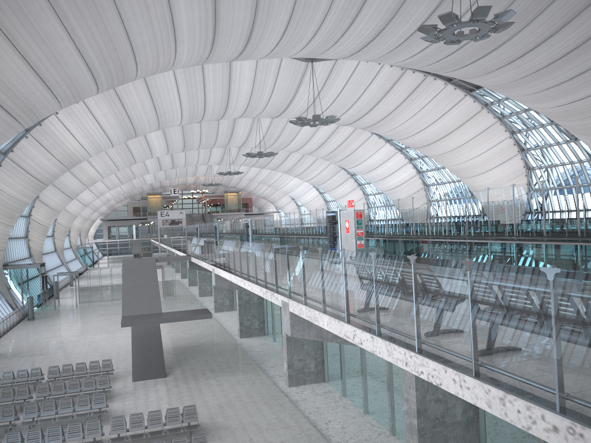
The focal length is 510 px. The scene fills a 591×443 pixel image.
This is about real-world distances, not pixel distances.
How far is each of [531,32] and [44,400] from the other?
30.2m

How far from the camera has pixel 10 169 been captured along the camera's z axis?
122ft

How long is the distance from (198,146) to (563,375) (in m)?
62.2

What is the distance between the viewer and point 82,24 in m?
21.3

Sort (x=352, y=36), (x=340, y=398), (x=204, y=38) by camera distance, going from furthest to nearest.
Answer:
(x=352, y=36) > (x=204, y=38) > (x=340, y=398)

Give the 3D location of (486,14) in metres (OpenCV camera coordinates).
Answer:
(7.43, -8.08, 19.93)

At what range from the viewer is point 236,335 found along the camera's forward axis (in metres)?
30.8

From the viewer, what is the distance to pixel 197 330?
32.4m

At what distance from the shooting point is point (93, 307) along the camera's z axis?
148ft

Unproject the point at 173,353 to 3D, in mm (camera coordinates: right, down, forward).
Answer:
(-6369, 6911, 26706)

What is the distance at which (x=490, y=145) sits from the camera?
163ft

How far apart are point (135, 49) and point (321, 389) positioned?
17.6 m

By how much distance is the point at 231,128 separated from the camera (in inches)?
2366

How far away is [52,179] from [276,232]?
20491mm

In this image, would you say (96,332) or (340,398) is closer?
(340,398)

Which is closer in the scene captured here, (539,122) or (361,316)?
(361,316)

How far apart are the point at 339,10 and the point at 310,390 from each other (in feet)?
60.9

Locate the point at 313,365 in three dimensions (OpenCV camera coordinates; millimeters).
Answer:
(742, 5905, 20903)

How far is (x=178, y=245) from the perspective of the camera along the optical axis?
116 feet

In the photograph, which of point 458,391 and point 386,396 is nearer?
point 458,391

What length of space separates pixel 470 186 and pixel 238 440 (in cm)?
4678

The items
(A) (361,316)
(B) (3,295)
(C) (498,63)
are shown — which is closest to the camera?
(A) (361,316)

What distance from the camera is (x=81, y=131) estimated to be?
3884cm
